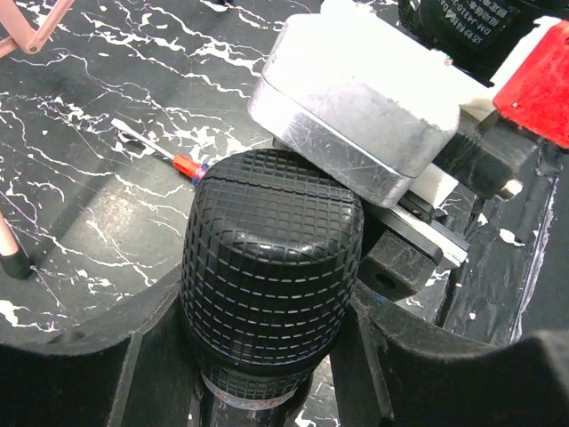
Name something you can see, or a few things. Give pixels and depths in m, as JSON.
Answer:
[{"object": "small red-and-white stick", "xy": [185, 165], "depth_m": 0.358}, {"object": "black microphone", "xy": [271, 250], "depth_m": 0.079}]

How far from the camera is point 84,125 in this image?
37.1 centimetres

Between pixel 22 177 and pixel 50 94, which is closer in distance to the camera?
pixel 22 177

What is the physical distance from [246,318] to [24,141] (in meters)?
0.377

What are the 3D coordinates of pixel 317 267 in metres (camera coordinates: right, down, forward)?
(0.007, 0.011, 0.081)

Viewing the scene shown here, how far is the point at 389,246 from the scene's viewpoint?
5.11 inches

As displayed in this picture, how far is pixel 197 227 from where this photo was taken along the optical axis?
8.8 cm

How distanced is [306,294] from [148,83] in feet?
1.227

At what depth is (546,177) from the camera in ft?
1.356

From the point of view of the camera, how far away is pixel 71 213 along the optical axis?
347 millimetres

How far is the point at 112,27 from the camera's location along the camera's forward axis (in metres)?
0.405

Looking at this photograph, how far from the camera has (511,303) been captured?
372 millimetres

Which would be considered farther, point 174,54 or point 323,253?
point 174,54

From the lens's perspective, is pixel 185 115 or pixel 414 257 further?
pixel 185 115

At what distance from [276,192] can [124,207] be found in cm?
30.2

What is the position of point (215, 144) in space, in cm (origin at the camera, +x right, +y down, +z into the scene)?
(-6.9, -6.8, 38.1)

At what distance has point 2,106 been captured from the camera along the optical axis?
0.367 metres

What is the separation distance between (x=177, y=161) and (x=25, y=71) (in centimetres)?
19.1
